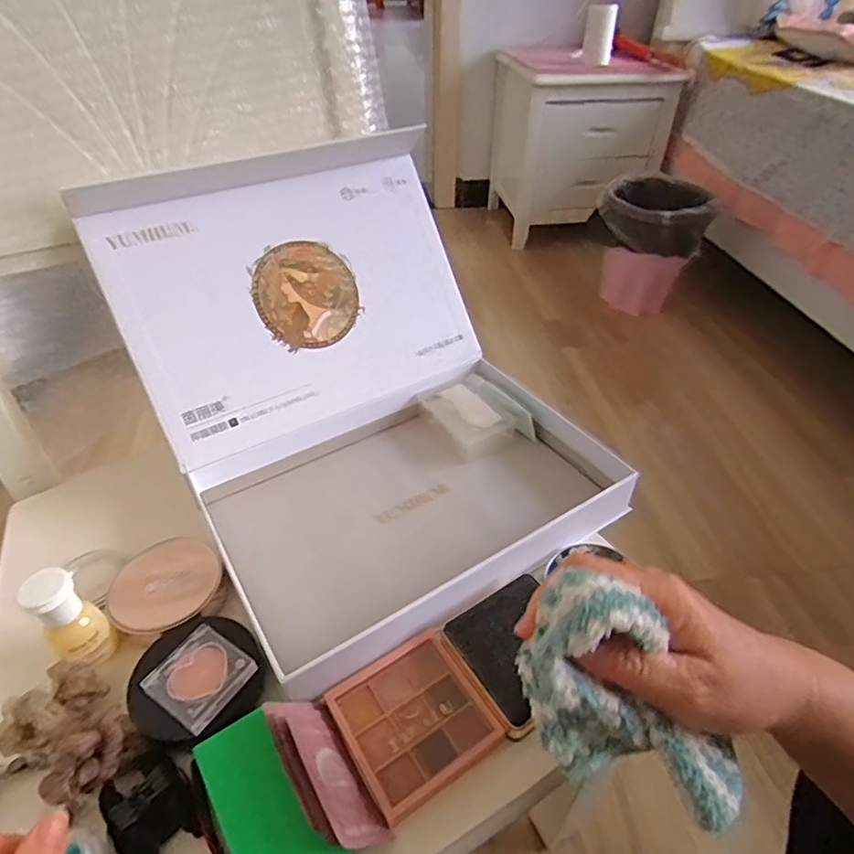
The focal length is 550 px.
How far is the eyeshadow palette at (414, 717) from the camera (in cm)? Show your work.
Edge pixels: (354, 765), (479, 687)
True size ≈ 8.6 cm
Size in the image = sqrt((479 - 354)^2 + (765 - 687)^2) = 147 px
Distance = focal length * true size / size in the image = 550 * 8.6 / 147 = 32.2 cm
